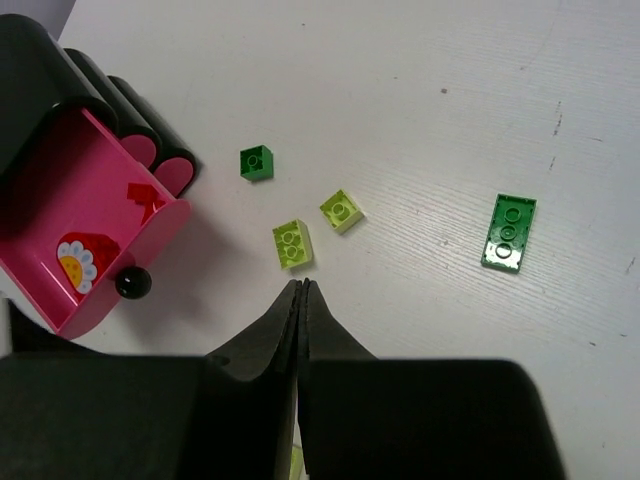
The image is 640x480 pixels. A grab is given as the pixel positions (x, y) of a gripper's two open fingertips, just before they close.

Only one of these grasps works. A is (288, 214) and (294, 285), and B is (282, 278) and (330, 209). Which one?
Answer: A

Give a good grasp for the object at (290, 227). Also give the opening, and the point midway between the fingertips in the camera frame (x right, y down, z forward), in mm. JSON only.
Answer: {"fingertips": [[275, 255], [319, 238]], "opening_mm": 54, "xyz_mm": [-25, 2, 423]}

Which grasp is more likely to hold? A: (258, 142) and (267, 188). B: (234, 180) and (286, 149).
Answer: A

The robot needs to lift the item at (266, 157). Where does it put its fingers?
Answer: [[237, 153], [279, 184]]

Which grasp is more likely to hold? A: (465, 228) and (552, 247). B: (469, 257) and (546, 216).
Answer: A

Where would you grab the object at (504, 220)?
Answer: [[476, 226], [541, 240]]

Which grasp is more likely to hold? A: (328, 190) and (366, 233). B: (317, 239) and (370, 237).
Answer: A

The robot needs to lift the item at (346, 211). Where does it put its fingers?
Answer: [[324, 230], [364, 196]]

